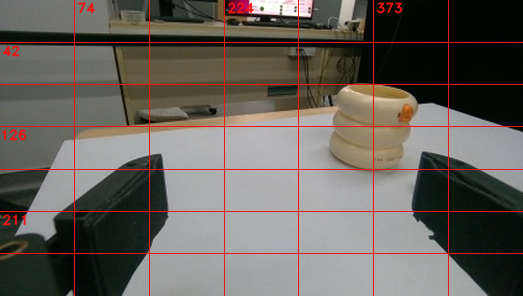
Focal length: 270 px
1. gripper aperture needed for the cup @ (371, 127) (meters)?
0.095 meters
